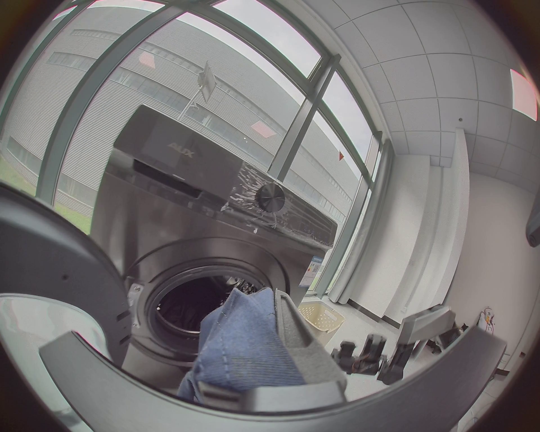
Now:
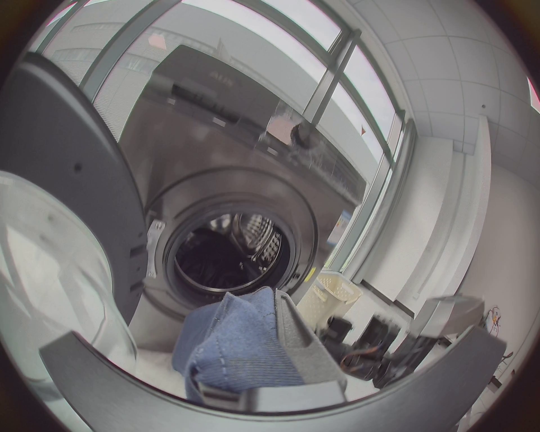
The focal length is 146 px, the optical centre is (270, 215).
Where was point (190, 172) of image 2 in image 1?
[160, 244]
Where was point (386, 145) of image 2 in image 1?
[364, 167]
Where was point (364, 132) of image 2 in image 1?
[342, 157]
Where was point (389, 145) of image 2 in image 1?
[367, 167]
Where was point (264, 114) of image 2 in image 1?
[225, 185]
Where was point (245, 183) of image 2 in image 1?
[213, 249]
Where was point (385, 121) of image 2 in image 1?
[362, 144]
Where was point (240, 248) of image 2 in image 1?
[219, 286]
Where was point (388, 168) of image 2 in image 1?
[367, 189]
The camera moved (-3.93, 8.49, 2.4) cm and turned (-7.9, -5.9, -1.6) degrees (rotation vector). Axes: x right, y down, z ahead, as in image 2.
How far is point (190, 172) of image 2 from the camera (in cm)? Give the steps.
Match in image 1: (160, 244)
Lens distortion: too large to triangulate
Estimated depth ≈ 21.4 cm
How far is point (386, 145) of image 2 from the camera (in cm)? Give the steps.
Match in image 1: (364, 167)
Lens distortion: too large to triangulate
Estimated depth ≈ 162.3 cm
